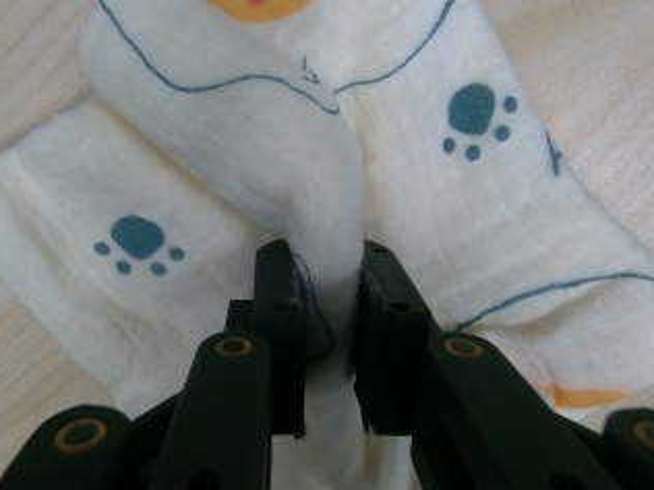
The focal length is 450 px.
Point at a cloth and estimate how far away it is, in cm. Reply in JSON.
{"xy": [321, 123], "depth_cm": 8.7}
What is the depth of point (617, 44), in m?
0.103
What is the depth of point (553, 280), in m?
0.090
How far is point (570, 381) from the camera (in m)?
0.094
